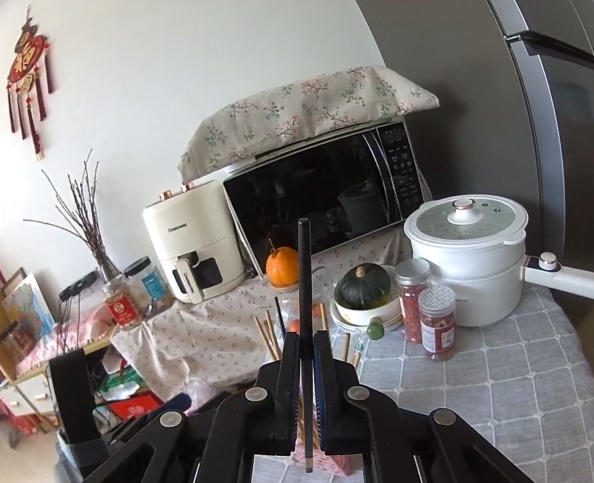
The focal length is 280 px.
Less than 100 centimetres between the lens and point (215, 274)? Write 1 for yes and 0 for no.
1
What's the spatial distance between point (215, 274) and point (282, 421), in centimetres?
66.4 centimetres
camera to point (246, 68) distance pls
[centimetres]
78.6 centimetres
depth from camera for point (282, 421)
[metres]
0.064 metres
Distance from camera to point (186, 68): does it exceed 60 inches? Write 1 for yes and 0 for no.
0
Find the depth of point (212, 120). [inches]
20.5 inches
